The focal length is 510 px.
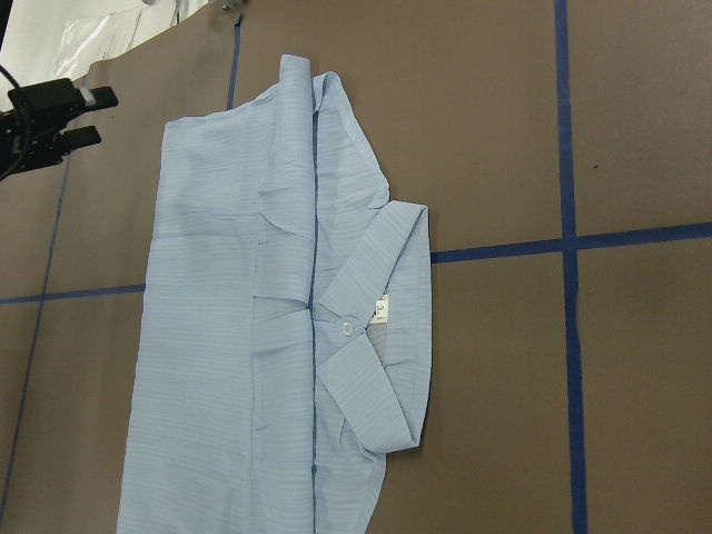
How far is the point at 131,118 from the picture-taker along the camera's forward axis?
77.7 centimetres

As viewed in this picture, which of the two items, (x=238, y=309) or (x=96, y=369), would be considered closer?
(x=238, y=309)

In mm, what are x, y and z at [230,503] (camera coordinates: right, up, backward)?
(-121, -228, -492)

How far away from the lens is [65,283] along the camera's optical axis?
77.5 cm

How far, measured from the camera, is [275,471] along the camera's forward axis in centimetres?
47.4

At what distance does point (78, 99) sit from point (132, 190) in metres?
0.225

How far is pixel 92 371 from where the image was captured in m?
0.683

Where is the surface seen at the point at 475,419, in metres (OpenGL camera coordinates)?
(0.089, -0.117, -0.389)

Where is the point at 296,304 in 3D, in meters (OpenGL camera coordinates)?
(-0.060, -0.038, -0.508)

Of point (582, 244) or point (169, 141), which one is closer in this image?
point (582, 244)

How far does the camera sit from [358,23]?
21.73 inches

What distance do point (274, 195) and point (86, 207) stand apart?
1.328ft

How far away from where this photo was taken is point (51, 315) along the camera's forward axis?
0.776 meters

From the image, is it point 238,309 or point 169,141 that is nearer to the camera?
point 238,309

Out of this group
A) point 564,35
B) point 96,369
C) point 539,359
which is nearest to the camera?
point 539,359

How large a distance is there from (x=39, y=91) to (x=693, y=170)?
0.563 meters

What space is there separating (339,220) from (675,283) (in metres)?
0.287

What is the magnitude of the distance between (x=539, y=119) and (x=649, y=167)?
0.093 metres

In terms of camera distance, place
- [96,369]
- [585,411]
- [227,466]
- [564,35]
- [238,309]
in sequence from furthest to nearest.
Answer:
[96,369] > [238,309] > [227,466] > [564,35] > [585,411]

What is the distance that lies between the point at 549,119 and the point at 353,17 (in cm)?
26.6

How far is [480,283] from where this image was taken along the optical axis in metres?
0.411

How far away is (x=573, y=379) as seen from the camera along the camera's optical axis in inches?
14.08

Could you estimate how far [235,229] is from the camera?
23.16 inches
